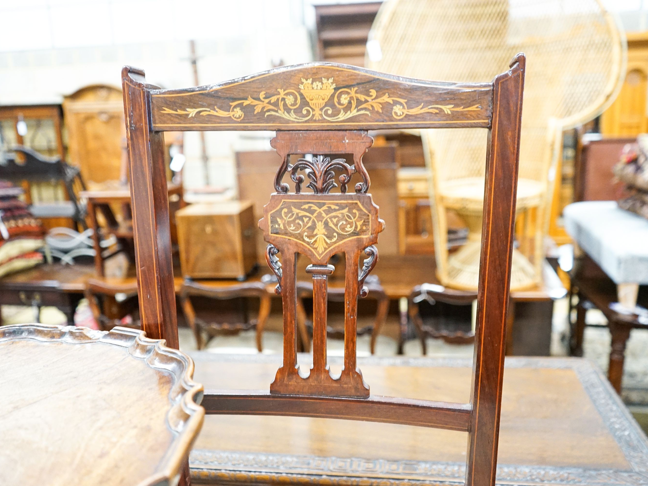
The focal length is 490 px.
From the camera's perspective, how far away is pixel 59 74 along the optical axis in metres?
4.68

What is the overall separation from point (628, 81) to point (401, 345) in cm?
339

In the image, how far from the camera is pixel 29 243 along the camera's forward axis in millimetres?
2406

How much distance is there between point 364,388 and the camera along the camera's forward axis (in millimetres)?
638

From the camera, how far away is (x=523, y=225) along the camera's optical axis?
2205mm

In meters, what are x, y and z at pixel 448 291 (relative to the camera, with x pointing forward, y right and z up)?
(1.44, 0.36, -0.14)

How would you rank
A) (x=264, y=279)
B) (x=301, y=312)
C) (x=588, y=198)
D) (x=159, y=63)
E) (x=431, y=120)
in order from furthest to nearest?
1. (x=159, y=63)
2. (x=588, y=198)
3. (x=264, y=279)
4. (x=301, y=312)
5. (x=431, y=120)

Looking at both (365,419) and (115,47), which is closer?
(365,419)

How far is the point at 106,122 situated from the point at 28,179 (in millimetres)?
1223

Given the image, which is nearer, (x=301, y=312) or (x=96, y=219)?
(x=301, y=312)

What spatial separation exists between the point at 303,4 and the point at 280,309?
11.0 feet

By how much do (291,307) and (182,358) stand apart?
150mm

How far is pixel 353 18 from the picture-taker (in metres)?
3.60

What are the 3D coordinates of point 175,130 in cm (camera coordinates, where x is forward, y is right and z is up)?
(62, -19, 14)

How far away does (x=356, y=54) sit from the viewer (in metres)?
3.68

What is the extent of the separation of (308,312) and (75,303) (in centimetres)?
105

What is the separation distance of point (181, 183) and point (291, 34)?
2.16m

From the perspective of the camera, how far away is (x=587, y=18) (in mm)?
1742

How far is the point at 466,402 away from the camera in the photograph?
3.28 ft

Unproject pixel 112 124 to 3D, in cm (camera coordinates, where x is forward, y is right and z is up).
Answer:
(422, -183, 102)

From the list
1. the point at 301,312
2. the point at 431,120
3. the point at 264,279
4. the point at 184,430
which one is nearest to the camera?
the point at 184,430

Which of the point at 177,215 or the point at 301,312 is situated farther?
the point at 177,215

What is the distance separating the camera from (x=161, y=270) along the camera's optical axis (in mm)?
658
